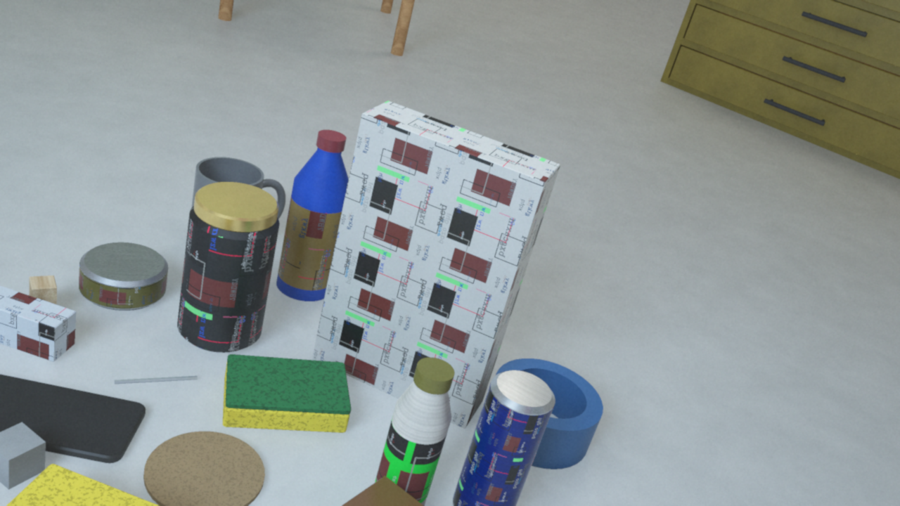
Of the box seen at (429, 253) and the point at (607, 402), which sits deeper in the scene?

point at (607, 402)

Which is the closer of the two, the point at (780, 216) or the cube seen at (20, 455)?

cube seen at (20, 455)

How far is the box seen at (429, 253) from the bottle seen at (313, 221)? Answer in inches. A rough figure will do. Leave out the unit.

7

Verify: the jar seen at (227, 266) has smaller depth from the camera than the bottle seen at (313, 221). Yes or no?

Yes.

